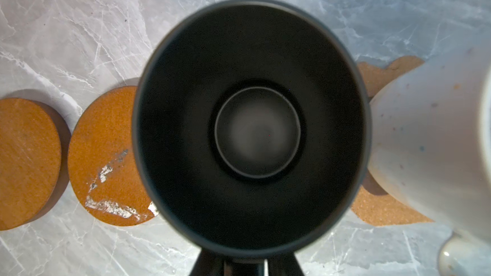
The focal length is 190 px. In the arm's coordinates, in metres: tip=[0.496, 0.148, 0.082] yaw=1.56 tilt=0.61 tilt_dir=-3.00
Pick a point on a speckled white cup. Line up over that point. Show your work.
Speckled white cup: pixel (442, 134)
Spot straight below the gripper: (246, 225)
Gap right in the picture ≈ 0.076 m
Gap up in the picture ≈ 0.040 m
Picture right, in the arm's axes = (cos(yaw), sin(yaw)) = (cos(1.56), sin(1.56)) = (0.011, 1.000)
Picture up, in the arm's axes = (-sin(yaw), cos(yaw)) = (-1.000, 0.011)
Move = gap right × picture right + gap up × picture up = 0.076 × (0.011, 1.000) + 0.040 × (-1.000, 0.011) = (-0.039, 0.076) m
Goal = tip + move = (0.496, 0.148) + (-0.039, 0.076) = (0.457, 0.224) m
Length of the move = √((-0.039)² + 0.076²) = 0.085 m
Lined up before moving (within 0.02 m)? 0.085 ≥ 0.02, so no
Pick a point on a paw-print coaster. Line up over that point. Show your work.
Paw-print coaster: pixel (377, 208)
Spot straight below the gripper: (246, 225)
Gap right in the picture ≈ 0.094 m
Gap up in the picture ≈ -0.009 m (measured parallel to the ground, though from here the point appears above the landing spot)
Picture right, in the arm's axes = (cos(yaw), sin(yaw)) = (cos(1.56), sin(1.56)) = (0.011, 1.000)
Picture up, in the arm's axes = (-sin(yaw), cos(yaw)) = (-1.000, 0.011)
Move = gap right × picture right + gap up × picture up = 0.094 × (0.011, 1.000) + (-0.009) × (-1.000, 0.011) = (0.010, 0.094) m
Goal = tip + move = (0.496, 0.148) + (0.010, 0.094) = (0.506, 0.242) m
Length of the move = √(0.010² + 0.094²) = 0.095 m
Lined up before moving (within 0.02 m)? 0.095 ≥ 0.02, so no
